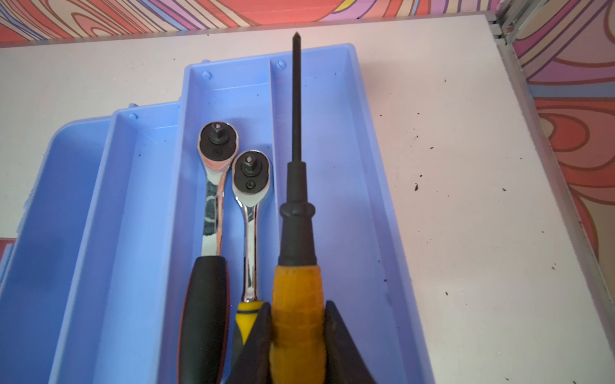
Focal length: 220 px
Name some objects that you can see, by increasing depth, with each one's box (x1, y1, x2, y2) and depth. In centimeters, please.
1. ratchet wrench: [178, 122, 239, 384]; 10.4 cm
2. ratchet wrench: [231, 150, 271, 365]; 13.4 cm
3. blue plastic tray: [0, 45, 432, 384]; 15.9 cm

